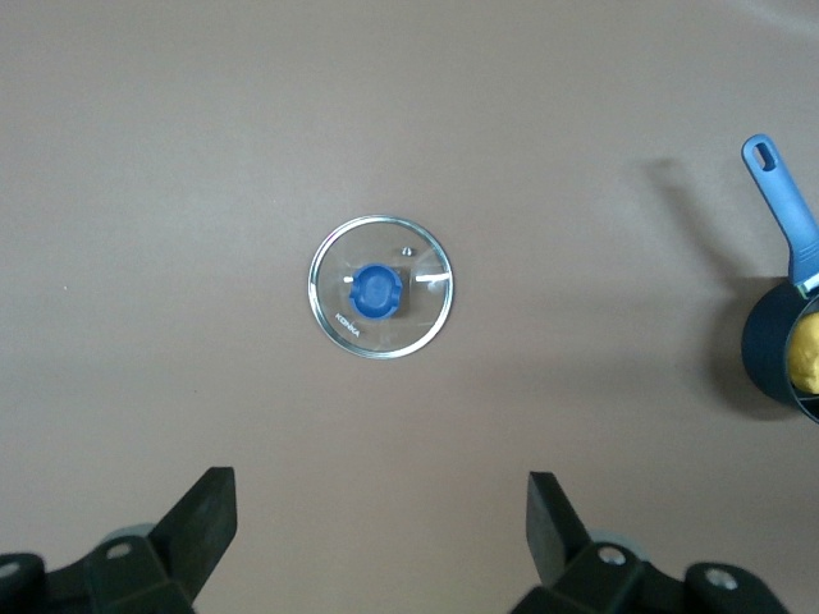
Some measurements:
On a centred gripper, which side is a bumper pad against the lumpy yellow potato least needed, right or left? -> left
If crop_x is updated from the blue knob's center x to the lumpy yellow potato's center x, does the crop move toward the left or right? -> right
